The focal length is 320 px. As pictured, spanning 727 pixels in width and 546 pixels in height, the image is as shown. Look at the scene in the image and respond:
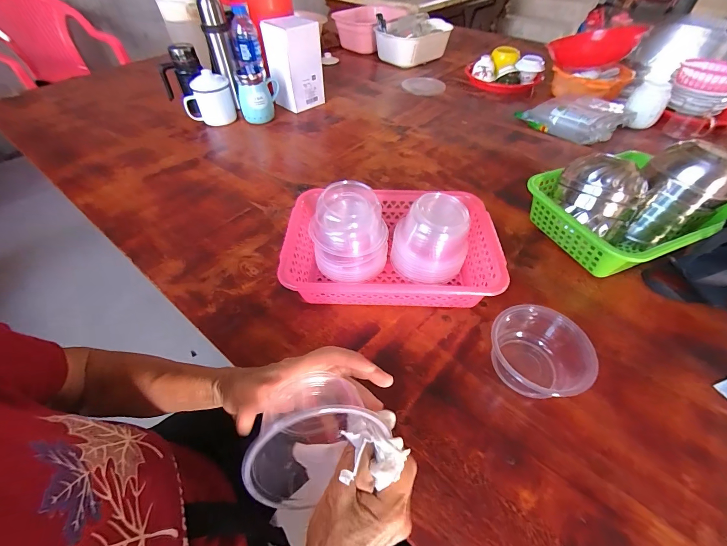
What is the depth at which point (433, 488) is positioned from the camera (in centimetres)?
33.7

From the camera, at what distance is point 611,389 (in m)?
0.406

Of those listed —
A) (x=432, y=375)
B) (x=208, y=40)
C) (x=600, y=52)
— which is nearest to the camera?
(x=432, y=375)

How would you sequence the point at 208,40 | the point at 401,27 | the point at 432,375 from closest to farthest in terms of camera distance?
the point at 432,375
the point at 208,40
the point at 401,27

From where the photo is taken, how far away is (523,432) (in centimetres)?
37.4

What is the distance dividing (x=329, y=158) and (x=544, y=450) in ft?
2.262

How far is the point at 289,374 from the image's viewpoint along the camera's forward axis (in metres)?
0.288

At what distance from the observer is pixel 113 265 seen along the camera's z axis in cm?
132.3

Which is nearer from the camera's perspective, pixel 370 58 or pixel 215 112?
pixel 215 112

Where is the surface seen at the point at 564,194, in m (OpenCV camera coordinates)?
(0.351, -0.137, 0.565)

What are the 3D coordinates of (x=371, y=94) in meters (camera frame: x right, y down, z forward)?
(0.026, -0.574, 1.046)

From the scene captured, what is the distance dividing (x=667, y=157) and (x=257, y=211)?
0.718 metres

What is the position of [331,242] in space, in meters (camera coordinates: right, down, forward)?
(-0.048, -0.045, 0.484)

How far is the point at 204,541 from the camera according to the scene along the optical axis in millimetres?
322

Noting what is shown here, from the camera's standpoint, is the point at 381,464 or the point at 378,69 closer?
the point at 381,464

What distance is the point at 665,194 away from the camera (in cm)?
52.8

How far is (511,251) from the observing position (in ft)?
1.852

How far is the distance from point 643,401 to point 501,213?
36.5 centimetres

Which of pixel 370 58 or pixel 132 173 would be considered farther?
pixel 370 58

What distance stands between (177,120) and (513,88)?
3.413ft

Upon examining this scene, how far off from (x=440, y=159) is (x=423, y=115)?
233mm

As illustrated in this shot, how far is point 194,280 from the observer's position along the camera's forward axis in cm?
52.2

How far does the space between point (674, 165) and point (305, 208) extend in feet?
1.951
